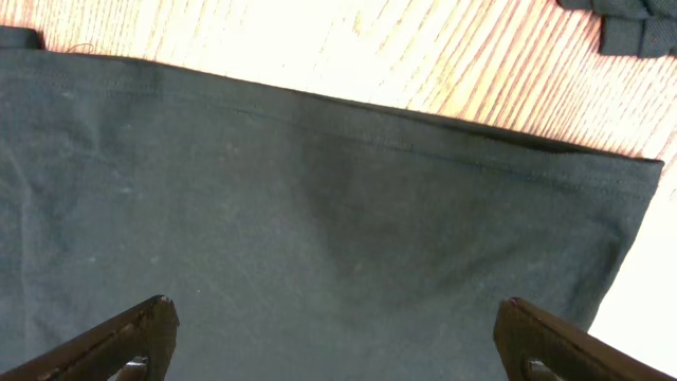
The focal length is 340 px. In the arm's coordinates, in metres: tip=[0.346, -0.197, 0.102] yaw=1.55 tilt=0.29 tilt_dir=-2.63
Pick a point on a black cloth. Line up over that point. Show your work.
Black cloth: pixel (336, 223)
Where the gripper would land: (364, 216)
Error right in the image ~ -0.017 m
Error up in the image ~ -0.005 m
Image right, in the arm's axes = (cos(yaw), sin(yaw)) = (cos(1.55), sin(1.55)) = (0.021, 1.000)
Image up, in the arm's axes = (-sin(yaw), cos(yaw)) = (-1.000, 0.021)
Move = error right * image right + error up * image up = -0.017 * (0.021, 1.000) + (-0.005) * (-1.000, 0.021) = (0.005, -0.017) m
Goal = tip + move = (0.346, -0.197) + (0.005, -0.017) = (0.351, -0.214) m
Distance to move = sqrt(0.005**2 + (-0.017)**2) = 0.018 m
Lined up already (within 0.02 m)? 0.018 < 0.02, so yes
